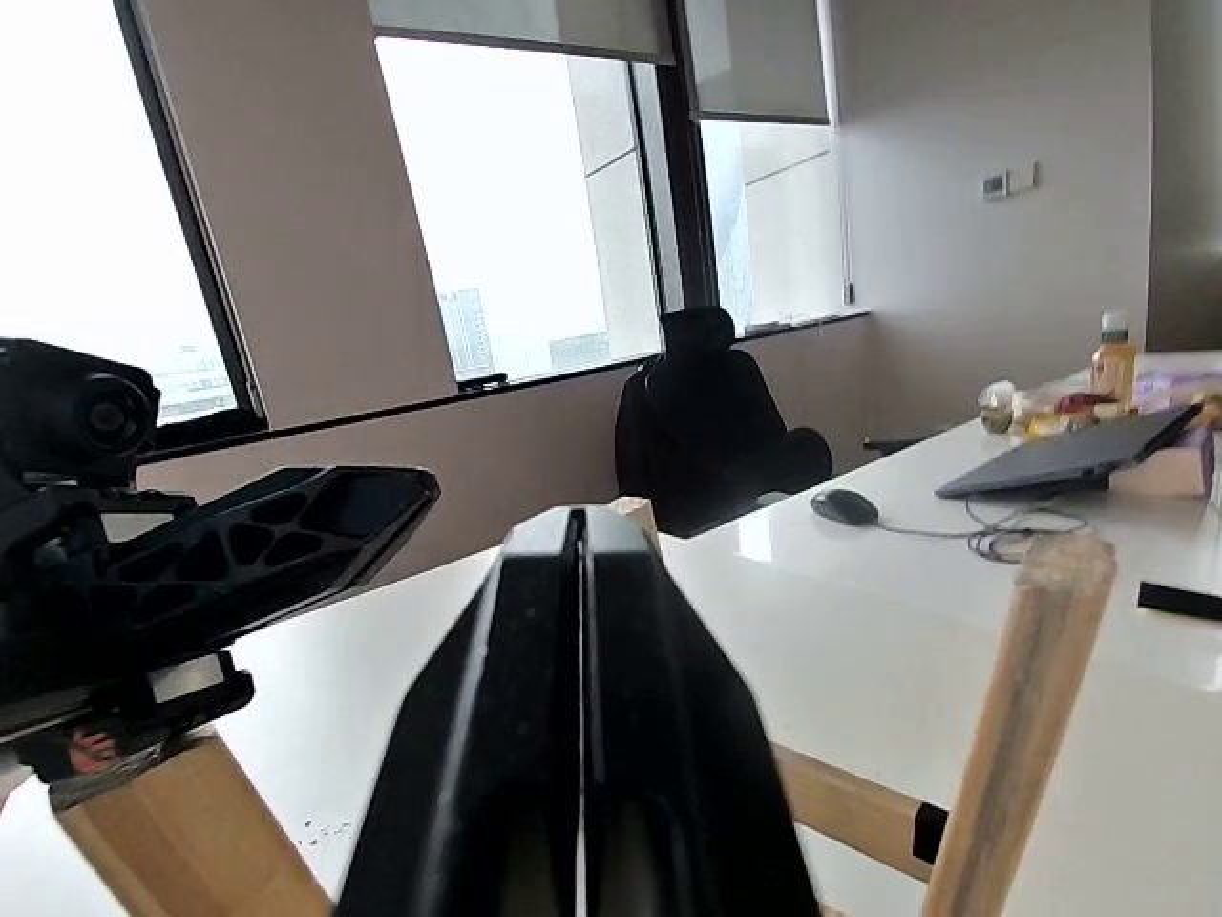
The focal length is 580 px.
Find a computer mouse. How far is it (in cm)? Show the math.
Pixel: (846, 507)
Edges: (812, 498), (879, 515)
Span in the image = sqrt((879 - 812)^2 + (515 - 498)^2) = 69 px
Real span ≈ 9.1 cm
Distance from the camera = focal length * real span / span in the image = 580 * 9.1 / 69 = 76.5 cm
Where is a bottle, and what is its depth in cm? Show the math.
Pixel: (1114, 363)
Edges: (1110, 397), (1116, 311)
Span in the image = sqrt((1116 - 1110)^2 + (397 - 311)^2) = 86 px
Real span ≈ 14.5 cm
Distance from the camera = focal length * real span / span in the image = 580 * 14.5 / 86 = 97.8 cm
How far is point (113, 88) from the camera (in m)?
1.166
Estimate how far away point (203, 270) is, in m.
1.275
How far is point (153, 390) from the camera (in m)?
0.178
